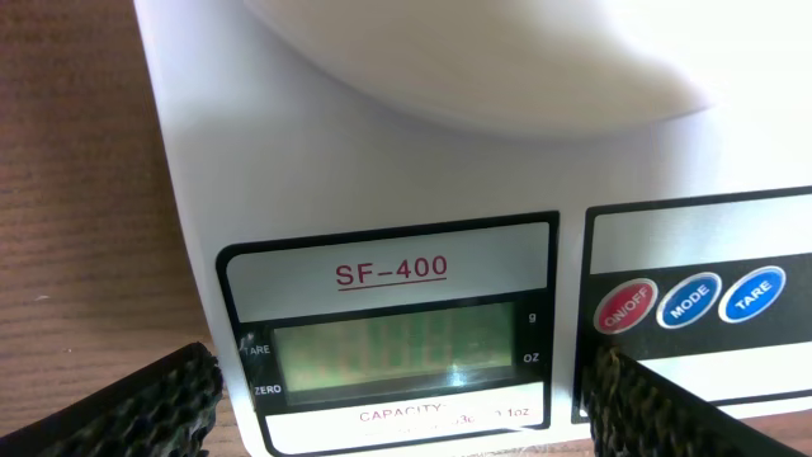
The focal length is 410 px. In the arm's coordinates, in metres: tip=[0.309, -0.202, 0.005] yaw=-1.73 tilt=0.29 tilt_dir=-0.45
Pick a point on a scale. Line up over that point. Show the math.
Scale: pixel (415, 248)
Going straight down, the gripper lands at: (405, 374)
Error right in the image ≈ 0.002 m
Error up in the image ≈ 0.032 m
Image right, in the arm's axes = (cos(yaw), sin(yaw)) = (cos(-1.73), sin(-1.73)) = (-0.159, -0.987)
Image up, in the arm's axes = (-sin(yaw), cos(yaw)) = (0.987, -0.159)
Move = error right × image right + error up × image up = 0.002 × (-0.159, -0.987) + 0.032 × (0.987, -0.159) = (0.031, -0.007) m
Goal = tip + move = (0.309, -0.202) + (0.031, -0.007) = (0.340, -0.209) m
Length of the move = √(0.031² + (-0.007)²) = 0.032 m
Lined up to begin with (within 0.02 m)? 0.032 ≥ 0.02, so no
